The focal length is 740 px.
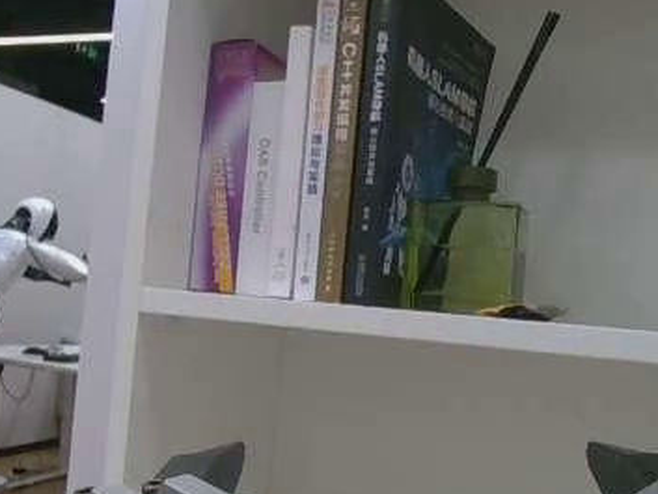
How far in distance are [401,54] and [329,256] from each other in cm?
15.7

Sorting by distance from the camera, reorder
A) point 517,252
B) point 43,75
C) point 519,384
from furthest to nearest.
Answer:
point 43,75 → point 519,384 → point 517,252

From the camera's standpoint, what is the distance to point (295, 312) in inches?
19.25

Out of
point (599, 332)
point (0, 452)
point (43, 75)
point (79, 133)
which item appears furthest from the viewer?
point (43, 75)

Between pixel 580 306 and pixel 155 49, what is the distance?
1.345 ft

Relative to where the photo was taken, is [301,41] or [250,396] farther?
[250,396]

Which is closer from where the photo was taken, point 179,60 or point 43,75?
point 179,60

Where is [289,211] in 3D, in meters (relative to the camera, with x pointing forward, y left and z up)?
(0.551, 0.029, 0.026)

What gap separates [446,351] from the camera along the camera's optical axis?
0.678 metres

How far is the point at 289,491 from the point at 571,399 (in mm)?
292

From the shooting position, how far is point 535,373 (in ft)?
2.114

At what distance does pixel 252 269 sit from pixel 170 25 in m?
0.189

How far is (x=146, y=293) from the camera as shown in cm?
53.3

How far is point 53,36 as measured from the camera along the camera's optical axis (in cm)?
693.0

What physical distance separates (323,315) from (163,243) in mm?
150

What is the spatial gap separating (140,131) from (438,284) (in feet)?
0.819

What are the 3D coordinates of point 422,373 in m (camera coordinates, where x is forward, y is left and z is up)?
(0.684, -0.088, -0.120)

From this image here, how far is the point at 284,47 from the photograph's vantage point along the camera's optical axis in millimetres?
713

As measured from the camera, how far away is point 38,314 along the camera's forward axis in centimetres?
422.8

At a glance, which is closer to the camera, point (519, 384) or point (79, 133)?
point (519, 384)

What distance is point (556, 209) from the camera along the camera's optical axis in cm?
65.4

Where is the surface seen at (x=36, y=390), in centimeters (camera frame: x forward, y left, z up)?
(422.0, 165.7, -82.0)

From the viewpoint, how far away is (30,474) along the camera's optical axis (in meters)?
3.778
